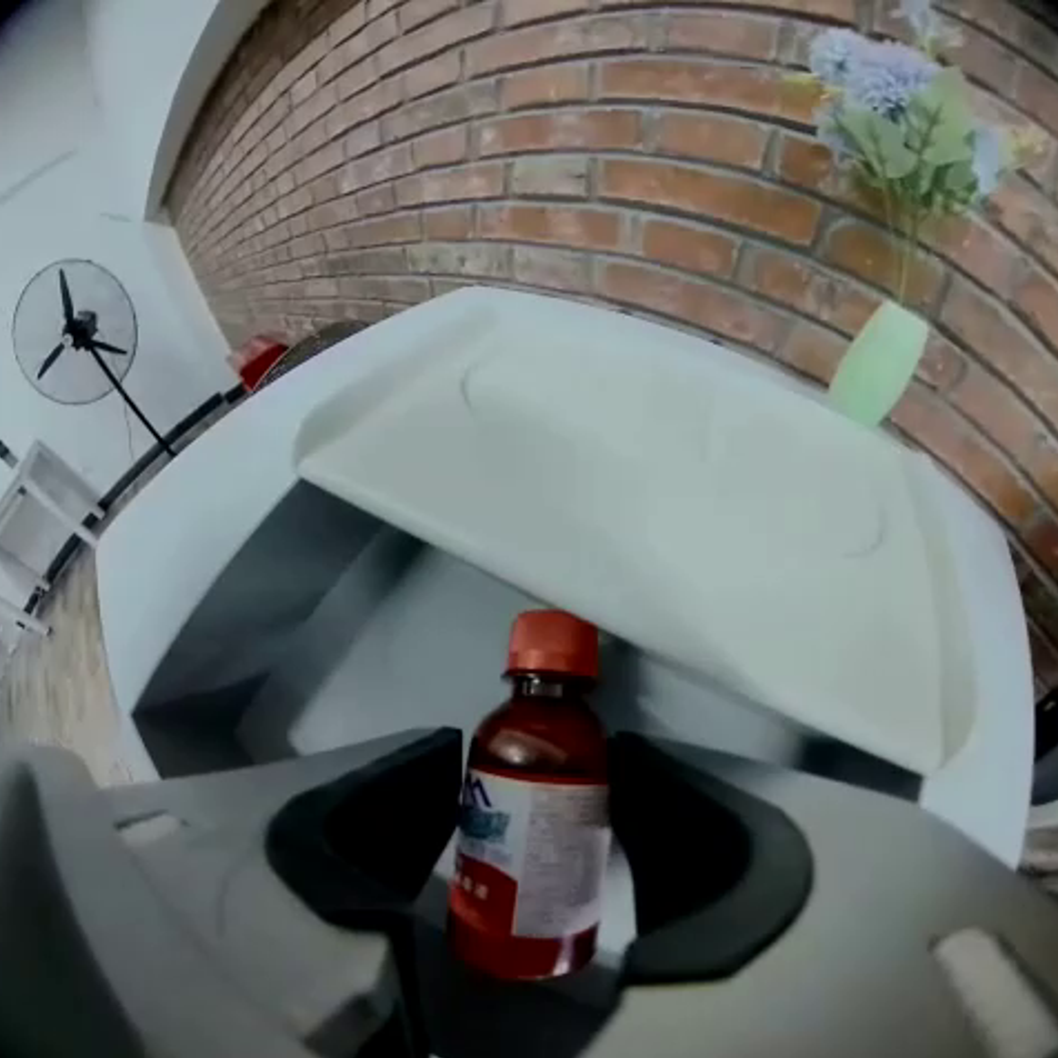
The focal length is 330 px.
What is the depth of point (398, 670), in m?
0.143
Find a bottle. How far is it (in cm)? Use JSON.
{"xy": [507, 792], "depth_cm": 7.4}
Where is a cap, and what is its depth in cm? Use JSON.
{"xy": [547, 639], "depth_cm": 9.3}
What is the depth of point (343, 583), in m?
0.164
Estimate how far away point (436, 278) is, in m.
0.467
